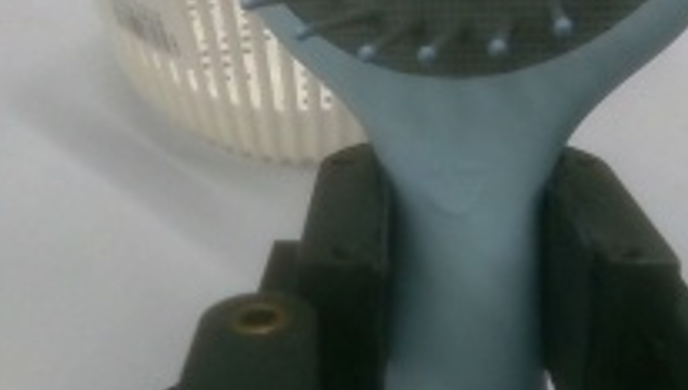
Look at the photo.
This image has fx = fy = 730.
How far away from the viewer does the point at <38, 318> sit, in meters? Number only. 0.237
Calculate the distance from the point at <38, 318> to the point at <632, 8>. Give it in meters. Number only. 0.211
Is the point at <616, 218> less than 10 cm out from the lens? Yes
